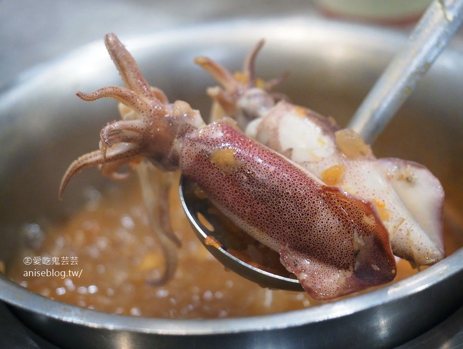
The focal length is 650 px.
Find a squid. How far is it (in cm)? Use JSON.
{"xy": [247, 186], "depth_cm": 25.8}
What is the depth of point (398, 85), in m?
0.311
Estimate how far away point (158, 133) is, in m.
0.267
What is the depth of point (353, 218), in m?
0.246
